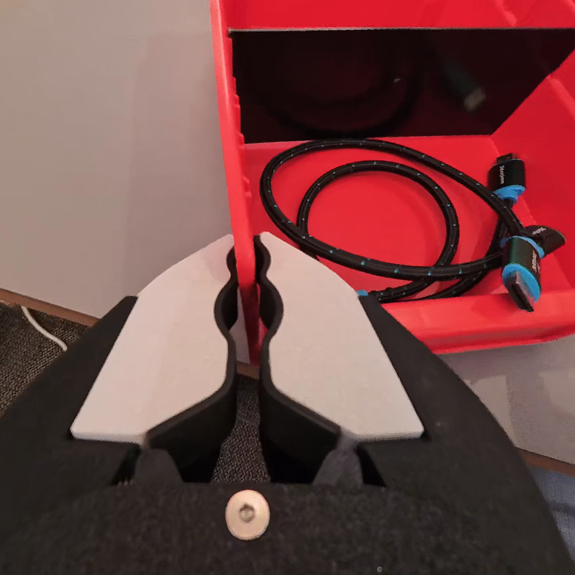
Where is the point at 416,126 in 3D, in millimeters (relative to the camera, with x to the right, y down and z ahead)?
(85, -110, 244)

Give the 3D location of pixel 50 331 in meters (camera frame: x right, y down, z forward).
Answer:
(-0.571, 0.102, 0.814)

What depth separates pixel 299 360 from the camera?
0.078 m

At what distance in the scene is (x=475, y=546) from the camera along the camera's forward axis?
5.1cm

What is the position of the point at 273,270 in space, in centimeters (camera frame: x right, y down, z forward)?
(-0.5, -0.6, 10.4)

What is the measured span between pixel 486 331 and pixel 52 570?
0.151 m

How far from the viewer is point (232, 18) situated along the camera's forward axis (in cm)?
26.4

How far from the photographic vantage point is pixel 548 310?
157mm

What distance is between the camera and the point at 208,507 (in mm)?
51

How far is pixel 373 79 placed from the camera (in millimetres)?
205

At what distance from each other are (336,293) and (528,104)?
22.7 cm

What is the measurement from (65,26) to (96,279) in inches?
9.21

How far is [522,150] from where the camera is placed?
24.3cm

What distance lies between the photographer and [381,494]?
5.5 cm

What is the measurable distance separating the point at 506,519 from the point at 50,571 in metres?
0.062

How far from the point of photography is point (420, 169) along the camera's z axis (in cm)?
24.8
